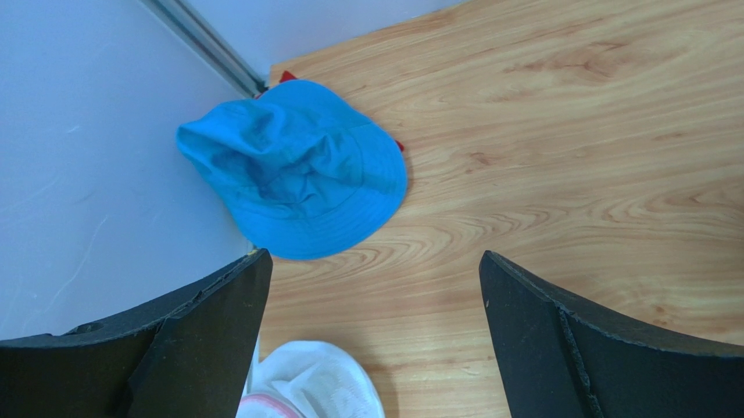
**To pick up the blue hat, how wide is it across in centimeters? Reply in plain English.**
20.6 centimeters, roughly.

